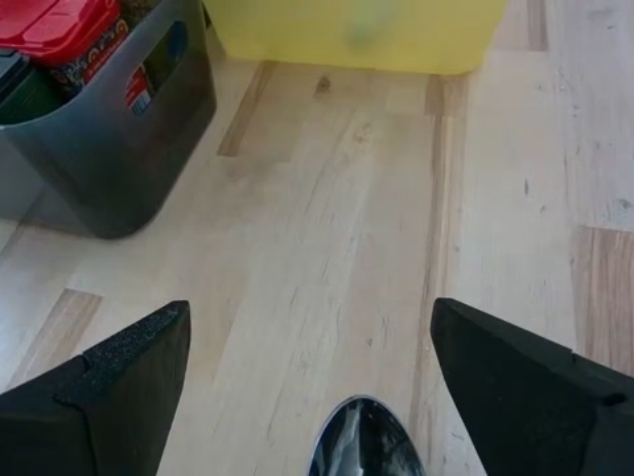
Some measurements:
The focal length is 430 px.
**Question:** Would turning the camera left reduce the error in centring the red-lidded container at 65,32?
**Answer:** yes

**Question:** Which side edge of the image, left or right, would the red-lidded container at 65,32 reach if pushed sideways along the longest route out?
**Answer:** right

